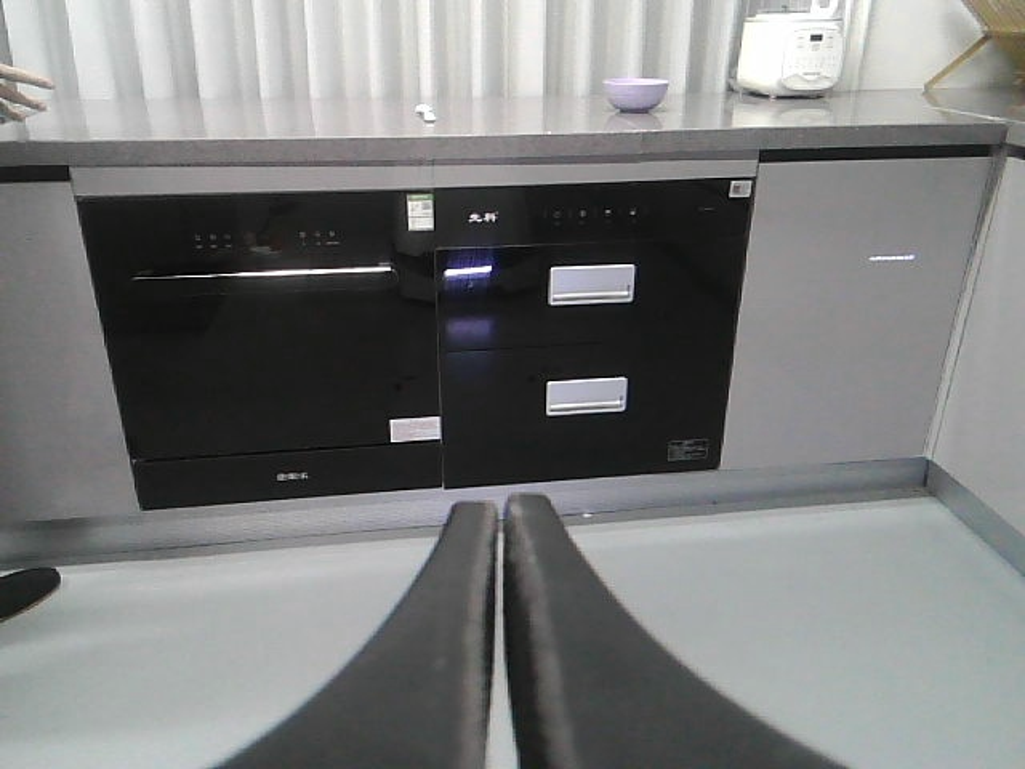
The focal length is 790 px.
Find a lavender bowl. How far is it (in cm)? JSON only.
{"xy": [636, 95], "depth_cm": 155.0}
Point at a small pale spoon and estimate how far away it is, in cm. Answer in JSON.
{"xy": [428, 109], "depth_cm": 157.6}
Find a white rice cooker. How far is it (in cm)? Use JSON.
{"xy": [788, 53], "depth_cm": 175.1}
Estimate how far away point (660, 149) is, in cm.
137.8
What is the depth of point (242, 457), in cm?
151.8
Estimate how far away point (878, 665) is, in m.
1.30
